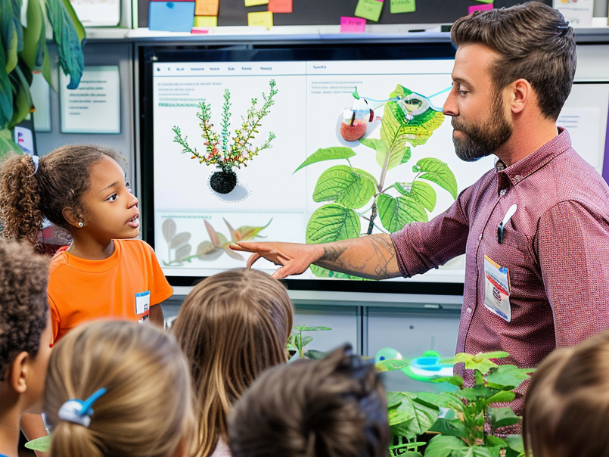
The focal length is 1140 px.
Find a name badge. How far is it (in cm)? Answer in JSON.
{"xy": [496, 288], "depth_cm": 204.0}
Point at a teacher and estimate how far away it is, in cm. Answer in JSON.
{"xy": [510, 207], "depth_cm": 202.5}
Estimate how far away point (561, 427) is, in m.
1.196
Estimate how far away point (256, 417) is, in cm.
117.7
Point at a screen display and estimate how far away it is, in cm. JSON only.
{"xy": [299, 154], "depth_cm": 296.4}
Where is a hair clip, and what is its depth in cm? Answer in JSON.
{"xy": [79, 408], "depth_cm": 122.6}
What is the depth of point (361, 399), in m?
1.171
